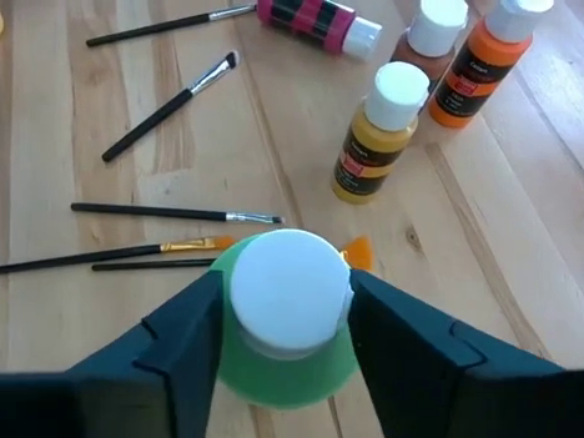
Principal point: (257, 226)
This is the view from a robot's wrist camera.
Give the pink bottle's location relative to the fingertip point as (x, y, z) in m; axes follow the camera with x right, y down, z forward.
Answer: 0.039, -0.173, 0.202
